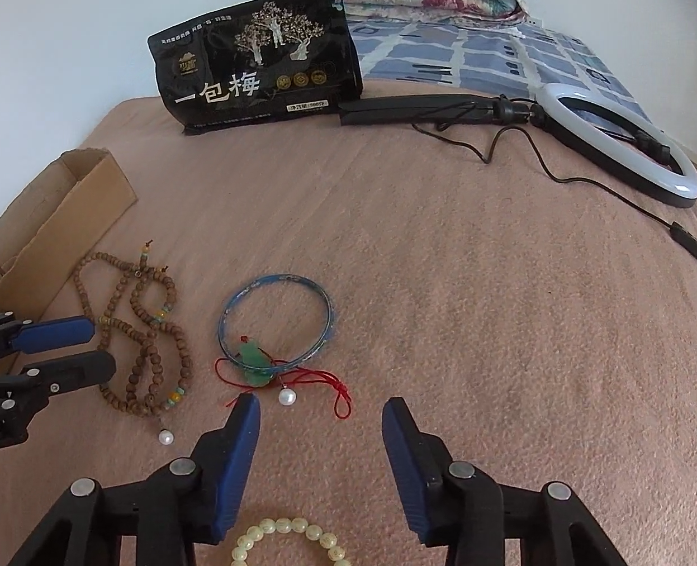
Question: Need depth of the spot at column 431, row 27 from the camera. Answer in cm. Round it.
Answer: about 71 cm

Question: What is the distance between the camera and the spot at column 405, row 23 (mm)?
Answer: about 752 mm

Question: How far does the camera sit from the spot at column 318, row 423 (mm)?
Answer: about 159 mm

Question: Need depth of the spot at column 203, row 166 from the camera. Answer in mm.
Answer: about 323 mm

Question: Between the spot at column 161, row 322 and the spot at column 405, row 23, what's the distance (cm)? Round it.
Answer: about 98 cm

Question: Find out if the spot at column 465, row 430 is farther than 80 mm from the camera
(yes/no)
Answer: yes

